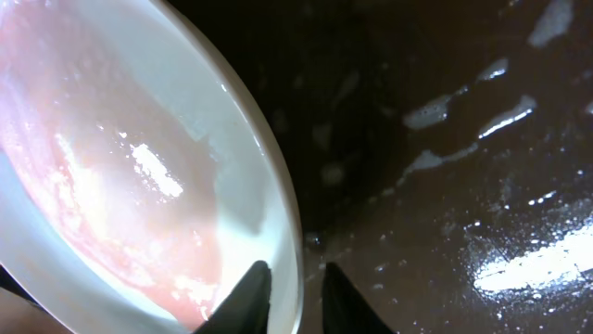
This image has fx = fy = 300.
depth check: the spot at column 153, row 319 vs the spot at column 438, row 237, which is farther The spot at column 153, row 319.
depth check: the spot at column 311, row 155 vs the spot at column 150, row 224, which is farther The spot at column 150, row 224.
depth check: the spot at column 307, row 250 vs the spot at column 311, row 41, which is farther The spot at column 307, row 250.
How long would a straight line from the spot at column 311, row 41 to the spot at column 307, row 250 be (cm)? 7.0 centimetres.
How far does the spot at column 309, row 90 lie from the point of view of this shot (cm)? 8.6 centimetres.
Let me check the distance from the spot at column 438, row 237 to the spot at column 153, row 319. Answer in cm. 14.9 centimetres.
how far is the spot at column 311, row 155 from the spot at column 150, row 224 in real life
Answer in cm. 8.2 centimetres.
